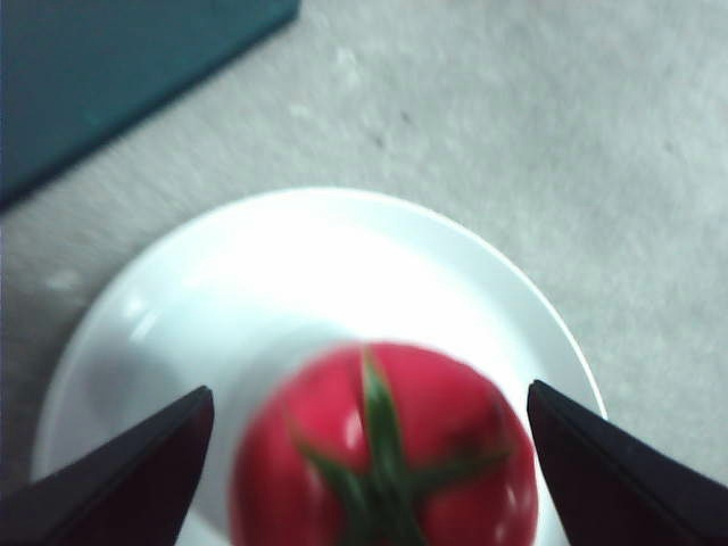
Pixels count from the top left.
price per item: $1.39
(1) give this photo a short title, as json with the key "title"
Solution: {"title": "red tomato on a white plate"}
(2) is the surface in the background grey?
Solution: yes, it's grey
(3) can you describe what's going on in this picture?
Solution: a red tomato with a green top sits on a round white plate, on a mottled grey surface. two dark gripper tips reach in from the lower left and right, and part of a dark teal object shows in the top left corner.
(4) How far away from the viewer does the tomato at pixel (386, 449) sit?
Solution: 12.3 cm
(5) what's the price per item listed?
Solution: the listed price is $1.39 per item.
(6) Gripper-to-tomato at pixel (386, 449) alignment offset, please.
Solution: 0.2 cm to the right / 1.1 cm down
